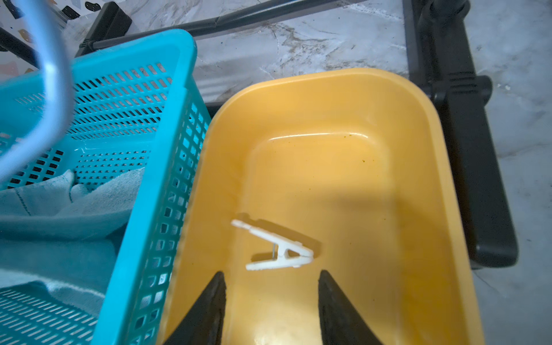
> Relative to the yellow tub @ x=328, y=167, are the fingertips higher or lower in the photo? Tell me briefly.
The fingertips are lower in the photo.
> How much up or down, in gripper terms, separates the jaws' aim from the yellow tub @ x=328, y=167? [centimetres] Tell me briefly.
You need 0.9 centimetres up.
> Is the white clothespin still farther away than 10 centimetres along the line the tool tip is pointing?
no
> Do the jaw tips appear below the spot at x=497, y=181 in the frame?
Yes.
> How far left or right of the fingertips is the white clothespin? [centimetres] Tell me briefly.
1.1 centimetres right, approximately.
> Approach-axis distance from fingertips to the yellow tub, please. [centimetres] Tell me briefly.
10.3 centimetres along the approach axis.
